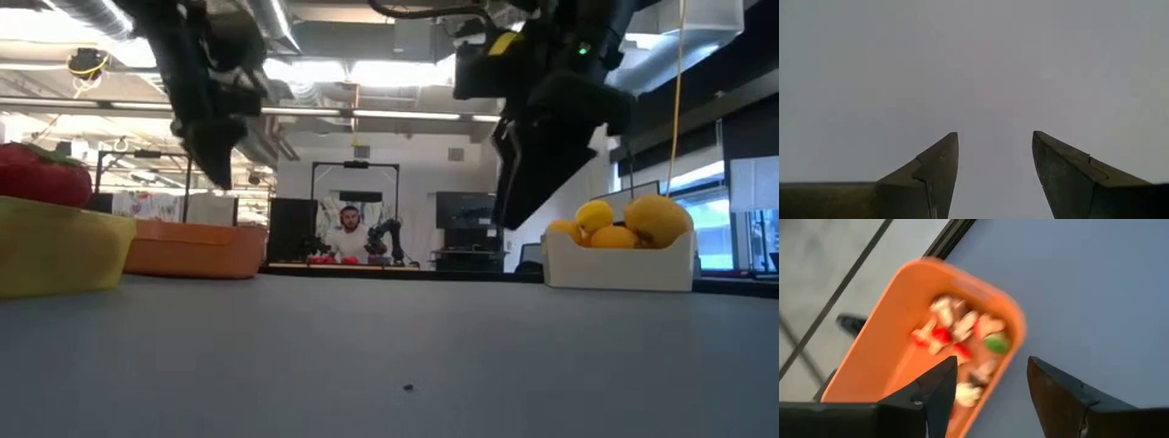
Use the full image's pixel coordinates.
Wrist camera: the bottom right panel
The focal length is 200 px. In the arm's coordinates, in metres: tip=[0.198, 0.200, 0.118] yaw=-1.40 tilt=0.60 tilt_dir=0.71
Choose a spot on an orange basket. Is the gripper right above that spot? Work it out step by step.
Orange basket: at (895, 323)
Spot straight below the gripper: (1022, 363)
Gap right in the picture ≈ -0.137 m
Gap up in the picture ≈ 0.047 m
Picture right, in the arm's axes = (cos(yaw), sin(yaw)) = (cos(-1.40), sin(-1.40)) = (0.170, -0.985)
Picture up, in the arm's axes = (-sin(yaw), cos(yaw)) = (0.985, 0.170)
Move = gap right * picture right + gap up * picture up = -0.137 * (0.170, -0.985) + 0.047 * (0.985, 0.170) = (0.023, 0.143) m
Goal = tip + move = (0.198, 0.200) + (0.023, 0.143) = (0.221, 0.343) m
Distance to move = sqrt(0.023^2 + 0.143^2) = 0.145 m
Lined up (within 0.02 m)? 0.145 >= 0.02, so no
